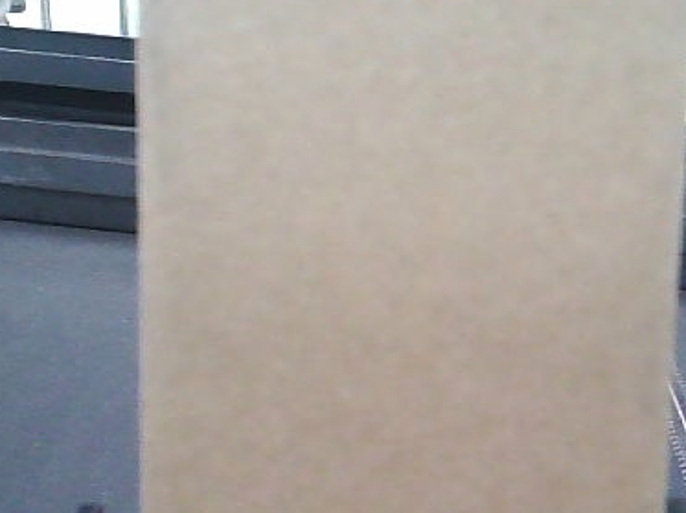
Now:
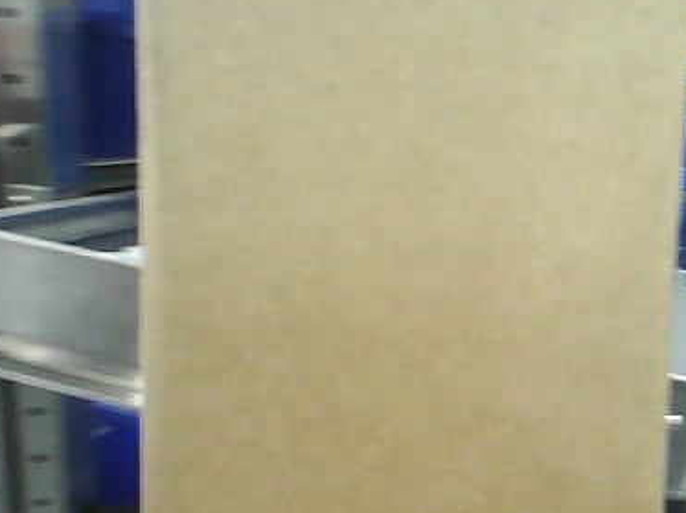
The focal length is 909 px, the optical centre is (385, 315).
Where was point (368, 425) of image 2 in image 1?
[375, 422]
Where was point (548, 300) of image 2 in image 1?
[559, 300]
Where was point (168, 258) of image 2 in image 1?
moved
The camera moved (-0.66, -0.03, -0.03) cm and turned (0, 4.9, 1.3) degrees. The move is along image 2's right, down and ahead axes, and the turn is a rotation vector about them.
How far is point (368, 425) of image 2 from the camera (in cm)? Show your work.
Match in image 1: (375, 422)
Lens distortion: small
Without the rotation = (375, 422) rotated by (0, -4.9, -1.3) degrees = (299, 424)
Disparity in x = 299 - 368 = -69 px
Pixels from centre = 299 - 385 = -86 px
Depth = (focal length * move right - pixels from centre * move ahead) / disparity = (909 * (-0.66) - (-86) * (-0.03)) / (-69) = (-599.94 - 2.58) / (-69) = -602.52 / (-69) = 8.7 cm
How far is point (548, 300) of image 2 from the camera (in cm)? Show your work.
Match in image 1: (559, 300)
Lens distortion: small
Without the rotation = (559, 300) rotated by (0, -4.9, -1.3) degrees = (479, 297)
Disparity in x = 479 - 548 = -69 px
Pixels from centre = 479 - 385 = 94 px
Depth = (focal length * move right - pixels from centre * move ahead) / disparity = (909 * (-0.66) - 94 * (-0.03)) / (-69) = (-599.94 - (-2.82)) / (-69) = -597.12 / (-69) = 8.7 cm
